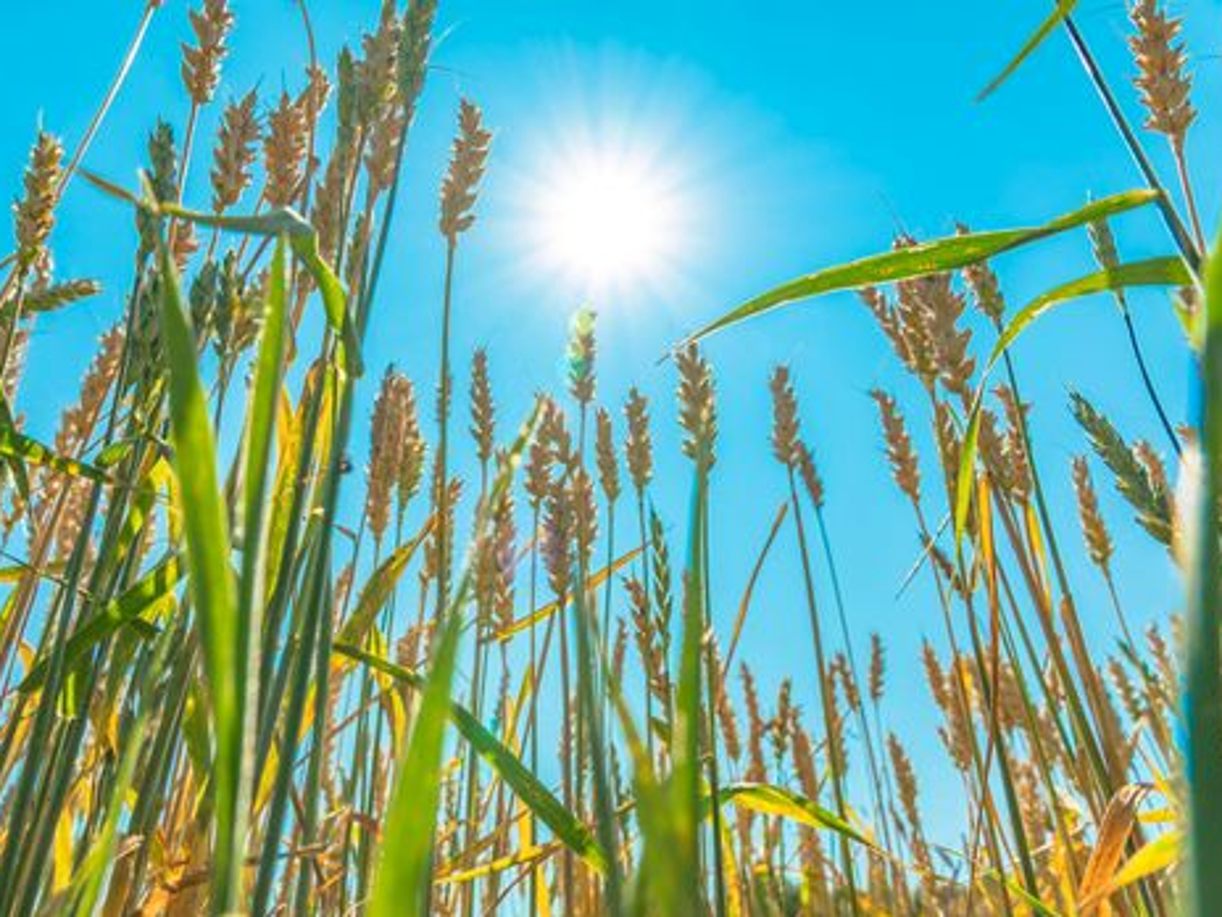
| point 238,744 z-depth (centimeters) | 30.5 |
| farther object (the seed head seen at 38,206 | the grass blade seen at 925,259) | seed head |
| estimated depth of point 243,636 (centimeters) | 30.4 |
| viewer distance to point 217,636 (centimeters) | 30.5 |
